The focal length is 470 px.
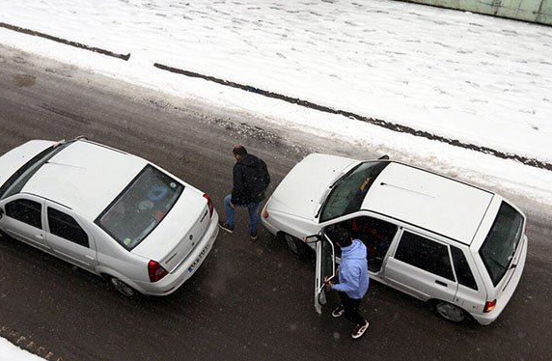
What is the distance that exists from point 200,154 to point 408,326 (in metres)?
4.91

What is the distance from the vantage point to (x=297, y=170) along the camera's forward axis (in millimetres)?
7669

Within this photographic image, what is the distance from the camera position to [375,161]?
280 inches

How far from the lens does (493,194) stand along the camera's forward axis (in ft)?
21.0

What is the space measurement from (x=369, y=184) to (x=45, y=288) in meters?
4.98

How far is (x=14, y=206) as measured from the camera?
6.80 meters

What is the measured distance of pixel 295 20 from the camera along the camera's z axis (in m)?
12.5

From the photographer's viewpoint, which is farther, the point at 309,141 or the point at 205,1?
the point at 205,1

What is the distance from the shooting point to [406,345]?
6176 mm

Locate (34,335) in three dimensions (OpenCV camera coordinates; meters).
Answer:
(-3.31, 2.12, 6.39)

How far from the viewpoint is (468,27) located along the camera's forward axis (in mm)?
11832

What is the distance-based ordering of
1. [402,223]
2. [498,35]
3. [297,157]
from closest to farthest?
[402,223]
[297,157]
[498,35]

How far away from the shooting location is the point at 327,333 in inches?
251

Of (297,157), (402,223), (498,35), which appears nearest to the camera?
(402,223)

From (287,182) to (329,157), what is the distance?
3.05ft

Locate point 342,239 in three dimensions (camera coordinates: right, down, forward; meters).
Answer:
(0.77, 0.69, 5.42)

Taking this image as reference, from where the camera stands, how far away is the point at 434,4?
12520mm

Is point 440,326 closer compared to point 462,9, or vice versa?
point 440,326

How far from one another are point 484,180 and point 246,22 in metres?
7.46

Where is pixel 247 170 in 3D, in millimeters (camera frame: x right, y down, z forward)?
(-411, -145, 6767)

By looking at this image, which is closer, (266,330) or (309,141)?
(266,330)

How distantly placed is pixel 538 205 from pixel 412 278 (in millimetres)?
3312

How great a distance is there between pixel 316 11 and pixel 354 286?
933 cm
